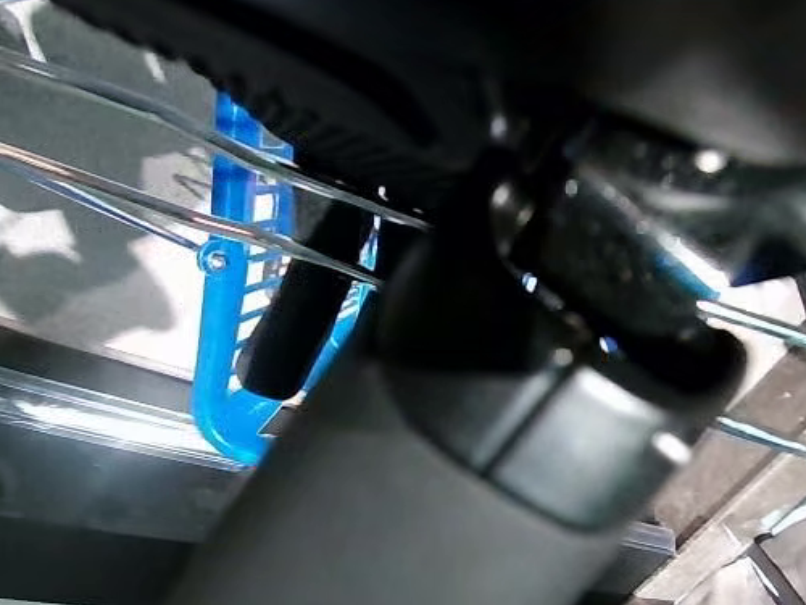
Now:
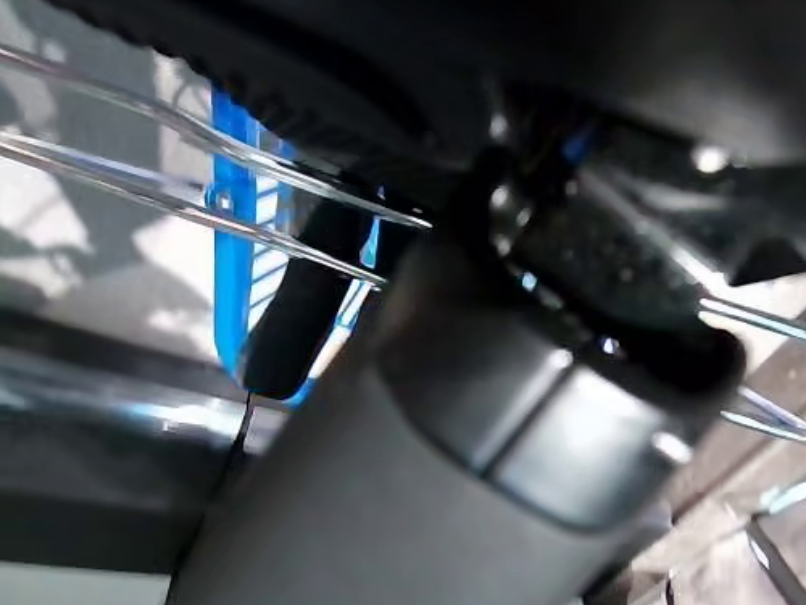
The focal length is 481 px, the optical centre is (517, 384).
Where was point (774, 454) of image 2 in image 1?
[775, 473]
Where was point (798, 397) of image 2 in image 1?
[795, 416]
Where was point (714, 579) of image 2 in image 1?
out of view
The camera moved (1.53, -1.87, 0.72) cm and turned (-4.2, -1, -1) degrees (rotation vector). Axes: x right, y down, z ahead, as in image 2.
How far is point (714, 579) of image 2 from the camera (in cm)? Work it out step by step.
Match in image 1: out of view, so can't triangulate
Depth by eye ≈ 103.1 cm
